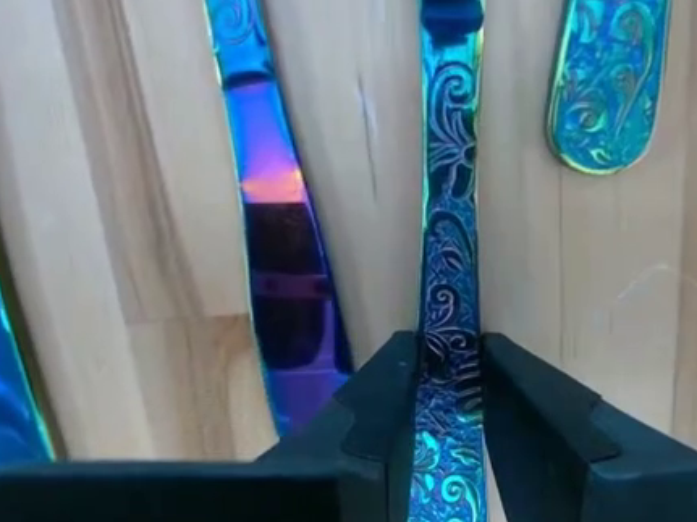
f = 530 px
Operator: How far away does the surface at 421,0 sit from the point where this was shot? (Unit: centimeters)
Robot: Approximately 9.3 centimeters
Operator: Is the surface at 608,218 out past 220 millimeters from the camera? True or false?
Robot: False
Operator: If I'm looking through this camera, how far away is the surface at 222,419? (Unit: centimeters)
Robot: Approximately 11.3 centimeters
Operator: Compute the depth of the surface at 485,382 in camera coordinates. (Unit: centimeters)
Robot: Approximately 8.0 centimeters
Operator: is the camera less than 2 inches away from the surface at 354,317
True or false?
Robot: False
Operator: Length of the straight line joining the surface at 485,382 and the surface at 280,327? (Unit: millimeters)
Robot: Approximately 45 millimeters
